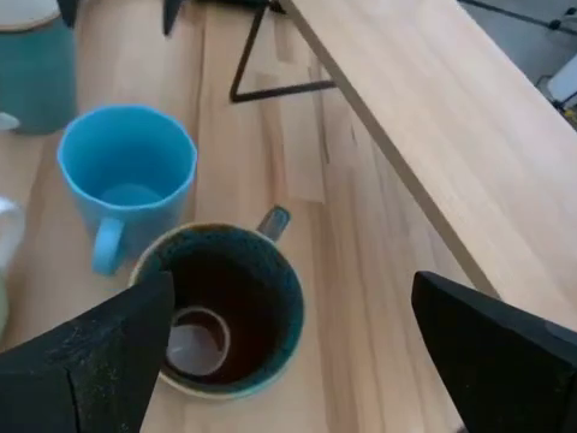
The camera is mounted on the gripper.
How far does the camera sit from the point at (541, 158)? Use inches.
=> 12.4 in.
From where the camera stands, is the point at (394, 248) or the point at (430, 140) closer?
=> The point at (430, 140).
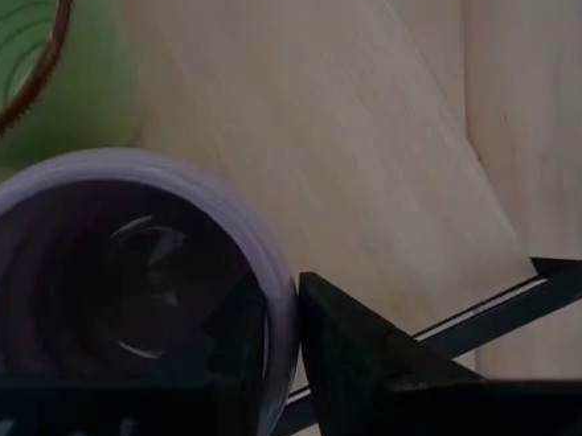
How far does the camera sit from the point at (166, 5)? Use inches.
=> 7.4 in.
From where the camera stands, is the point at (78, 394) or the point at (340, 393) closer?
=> The point at (78, 394).
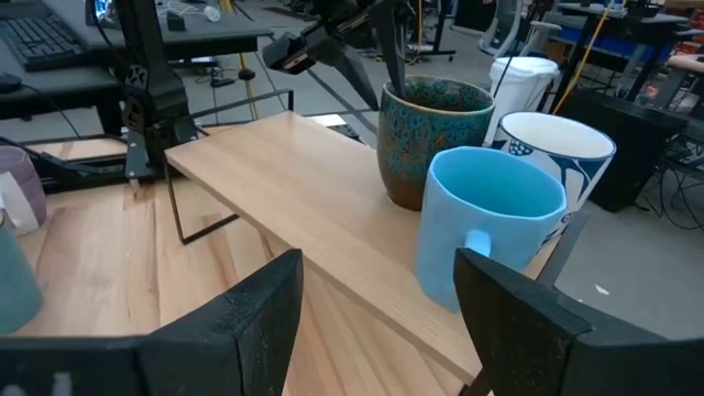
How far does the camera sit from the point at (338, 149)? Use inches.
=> 17.9 in.
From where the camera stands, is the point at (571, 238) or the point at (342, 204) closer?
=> The point at (571, 238).
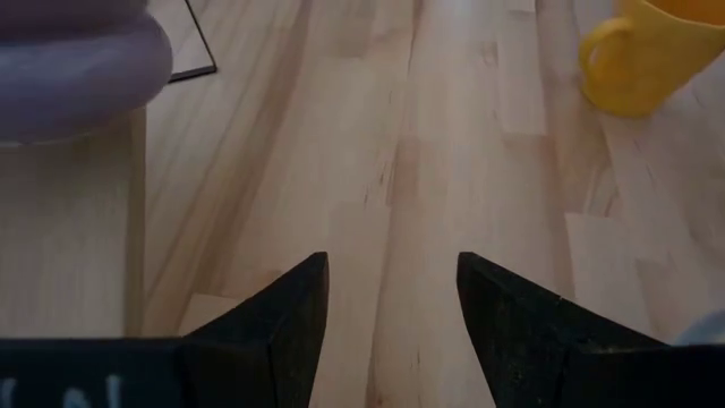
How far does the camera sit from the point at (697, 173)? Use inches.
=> 12.2 in.
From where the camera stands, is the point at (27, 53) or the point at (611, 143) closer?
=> The point at (27, 53).
